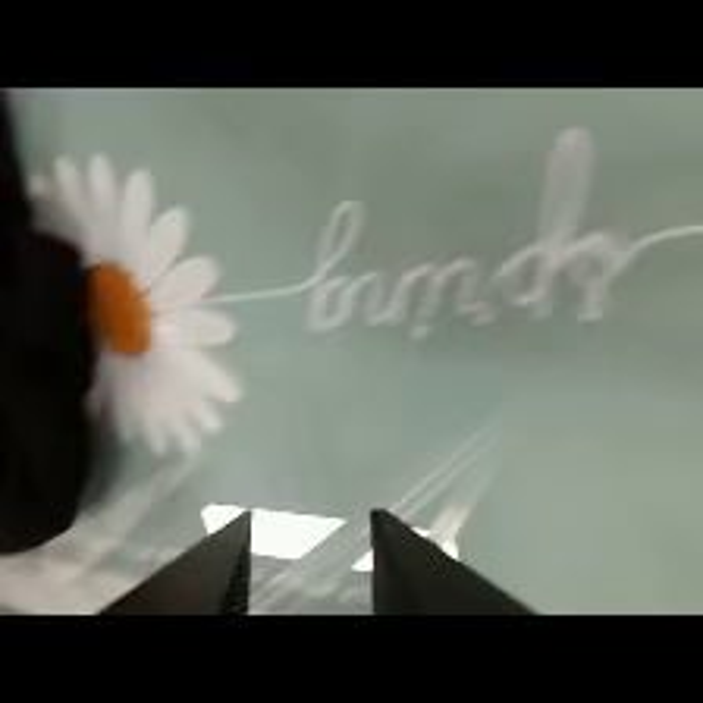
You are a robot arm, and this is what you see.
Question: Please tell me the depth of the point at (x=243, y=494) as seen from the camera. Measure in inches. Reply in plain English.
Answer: From the lens, the point at (x=243, y=494) is about 11.5 inches away.

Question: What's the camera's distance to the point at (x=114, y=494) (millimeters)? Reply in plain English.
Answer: The depth of the point at (x=114, y=494) is 352 millimeters.

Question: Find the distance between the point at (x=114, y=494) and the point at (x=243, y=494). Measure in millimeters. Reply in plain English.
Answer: Measured point to point, the point at (x=114, y=494) and the point at (x=243, y=494) are 91 millimeters apart.

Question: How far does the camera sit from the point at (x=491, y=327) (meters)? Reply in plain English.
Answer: The point at (x=491, y=327) appears at a camera distance of 0.200 meters.

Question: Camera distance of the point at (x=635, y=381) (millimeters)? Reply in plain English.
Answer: The camera sees the point at (x=635, y=381) at a depth of 182 millimeters.

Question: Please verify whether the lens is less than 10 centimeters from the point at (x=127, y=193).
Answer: No.

